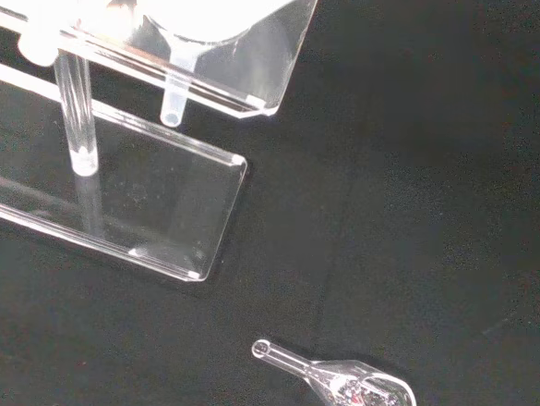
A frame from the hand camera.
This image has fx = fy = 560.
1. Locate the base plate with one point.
145,206
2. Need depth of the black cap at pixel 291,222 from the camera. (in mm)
I can't see the black cap here.
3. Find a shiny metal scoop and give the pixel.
I can't spot any shiny metal scoop.
